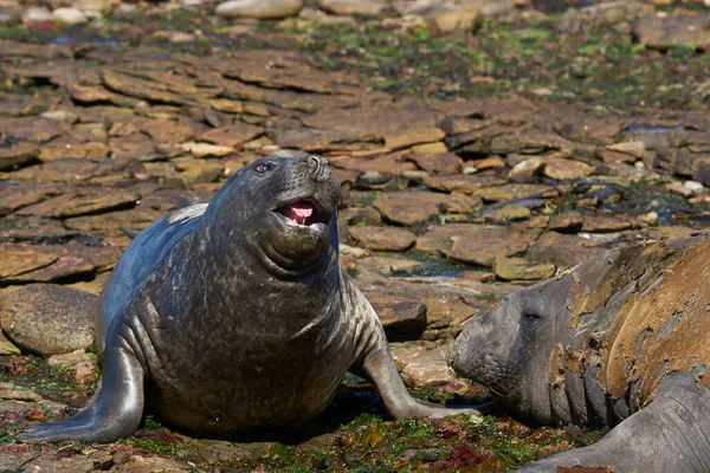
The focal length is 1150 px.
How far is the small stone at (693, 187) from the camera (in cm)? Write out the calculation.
Endpoints: (684, 184), (704, 188)
True span ≈ 24.7 cm
Span in the image = √((704 - 684)² + (188 - 184)²) = 20 px
Depth = focal length × true span / span in the image = 1150 × 24.7 / 20 = 1420.2 cm
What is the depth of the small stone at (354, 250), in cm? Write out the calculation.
Endpoints: (339, 249), (369, 254)
True span ≈ 31.4 cm
Span in the image = √((369 - 339)² + (254 - 249)²) = 30 px
Depth = focal length × true span / span in the image = 1150 × 31.4 / 30 = 1203.7 cm
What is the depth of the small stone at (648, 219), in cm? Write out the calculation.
Endpoints: (637, 221), (658, 215)
True span ≈ 23.9 cm
Span in the image = √((658 - 637)² + (221 - 215)²) = 22 px
Depth = focal length × true span / span in the image = 1150 × 23.9 / 22 = 1249.3 cm
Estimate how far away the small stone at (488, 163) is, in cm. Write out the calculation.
Endpoints: (474, 164), (504, 161)
True span ≈ 39.4 cm
Span in the image = √((504 - 474)² + (164 - 161)²) = 30 px
Depth = focal length × true span / span in the image = 1150 × 39.4 / 30 = 1510.3 cm
